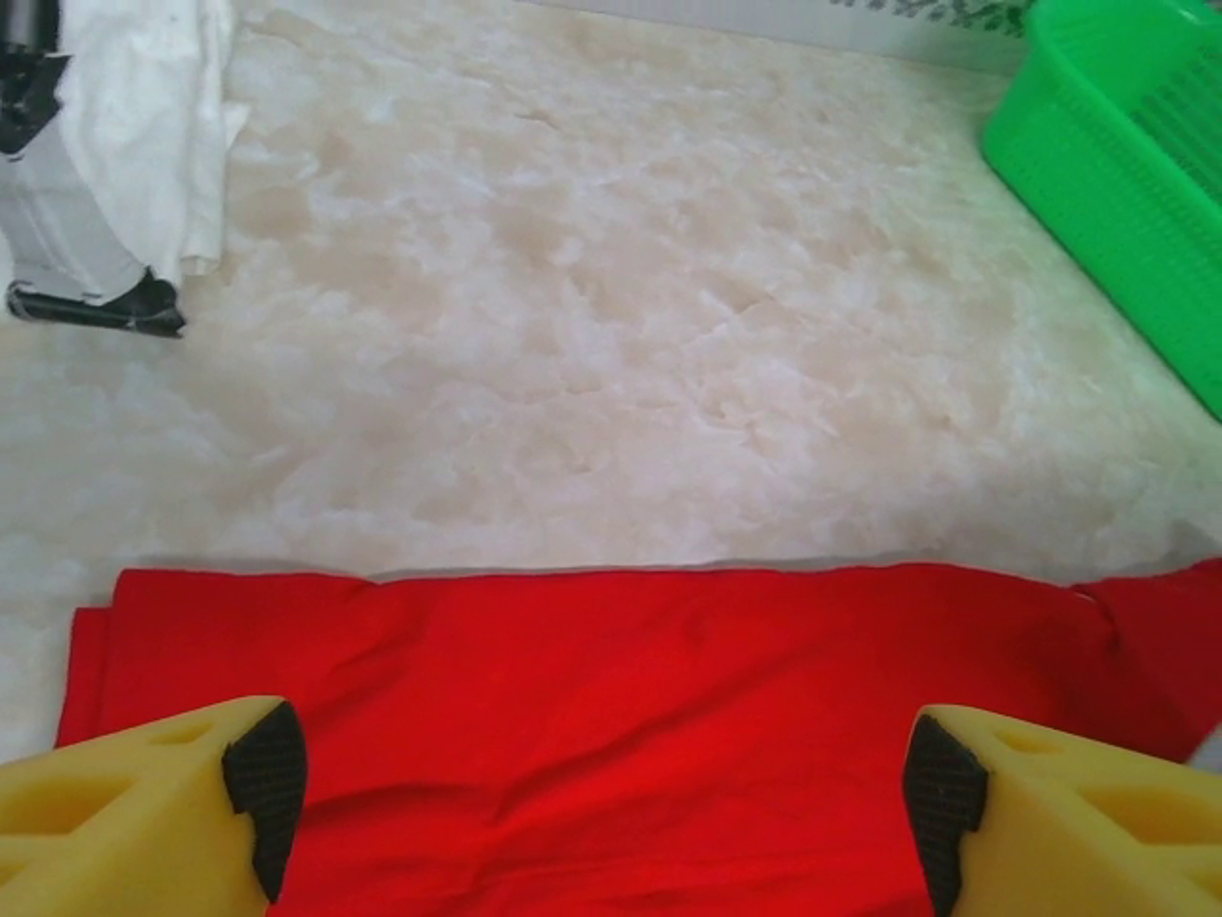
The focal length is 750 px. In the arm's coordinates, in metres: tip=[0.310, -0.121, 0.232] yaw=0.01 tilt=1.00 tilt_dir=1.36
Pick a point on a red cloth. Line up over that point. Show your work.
Red cloth: pixel (575, 744)
Spot straight below the gripper: (418, 833)
Error right in the picture: about 0.058 m
Error up in the picture: about 0.033 m
Picture right, in the arm's axes = (cos(yaw), sin(yaw)) = (cos(0.01), sin(0.01)) = (1.000, 0.010)
Picture up, in the arm's axes = (-sin(yaw), cos(yaw)) = (-0.010, 1.000)
Move = error right * picture right + error up * picture up = 0.058 * (1.000, 0.010) + 0.033 * (-0.010, 1.000) = (0.058, 0.034) m
New position = tip + move = (0.310, -0.121) + (0.058, 0.034) = (0.368, -0.087) m
Distance to move = sqrt(0.058^2 + 0.034^2) = 0.067 m
Lined up before the move (within 0.02 m)? 0.067 >= 0.02, so no
